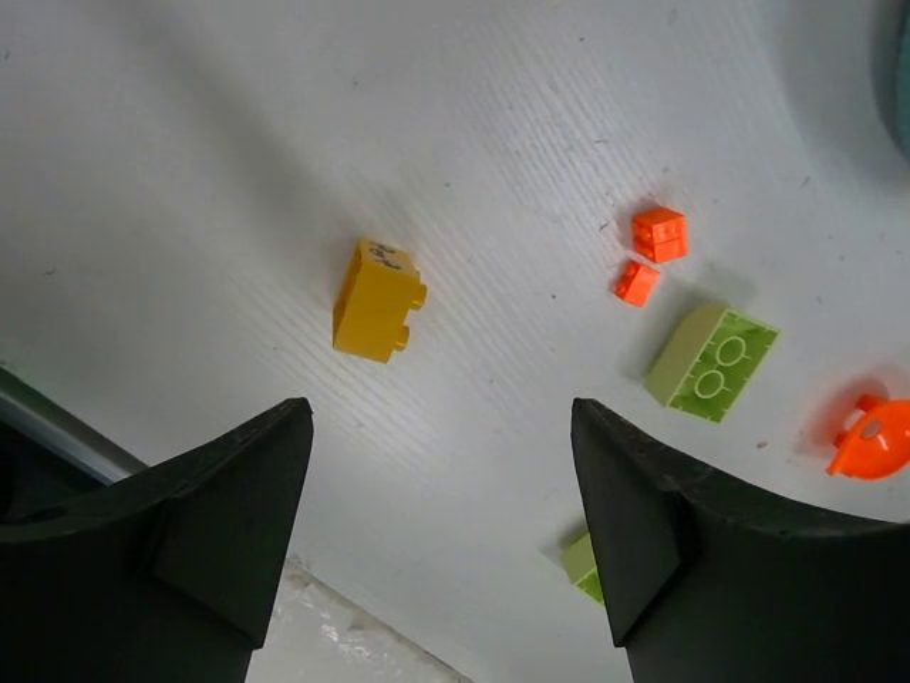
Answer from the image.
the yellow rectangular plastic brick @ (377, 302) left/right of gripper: left
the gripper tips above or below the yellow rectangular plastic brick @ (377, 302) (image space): below
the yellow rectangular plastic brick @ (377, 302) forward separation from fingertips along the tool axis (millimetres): 44
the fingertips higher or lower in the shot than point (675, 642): higher
